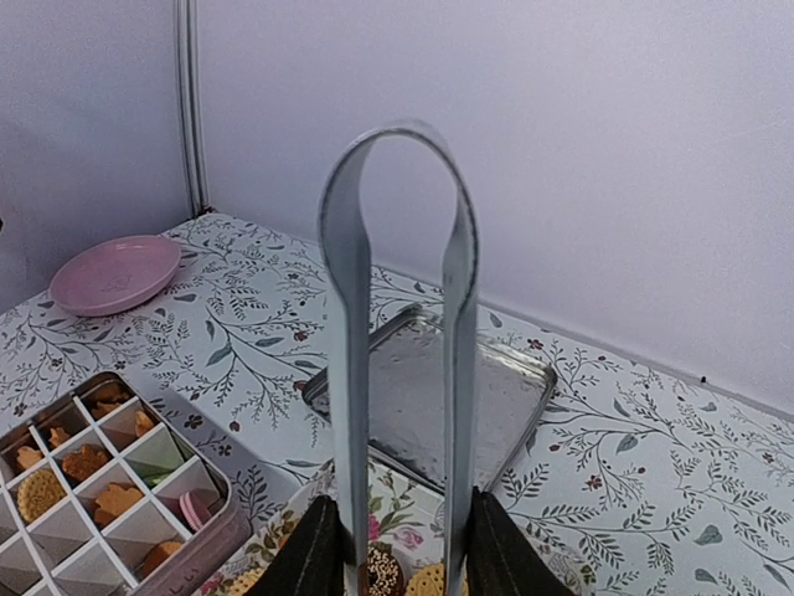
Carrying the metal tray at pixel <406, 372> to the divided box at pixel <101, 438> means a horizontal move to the left in the frame.
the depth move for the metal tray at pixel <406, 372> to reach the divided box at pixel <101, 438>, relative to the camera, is closer
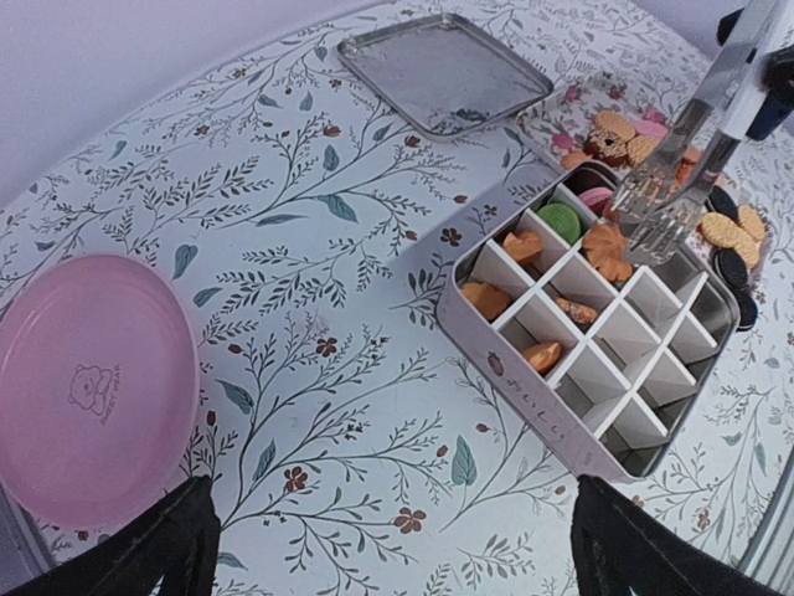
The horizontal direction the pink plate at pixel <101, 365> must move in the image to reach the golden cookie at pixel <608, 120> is right.
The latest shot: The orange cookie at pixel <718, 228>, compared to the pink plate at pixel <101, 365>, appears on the right side in the image.
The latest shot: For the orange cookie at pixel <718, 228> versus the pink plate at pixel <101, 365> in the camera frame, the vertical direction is up.
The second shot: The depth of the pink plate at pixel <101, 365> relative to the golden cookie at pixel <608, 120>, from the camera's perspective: closer.
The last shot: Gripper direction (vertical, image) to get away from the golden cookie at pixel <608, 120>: down.
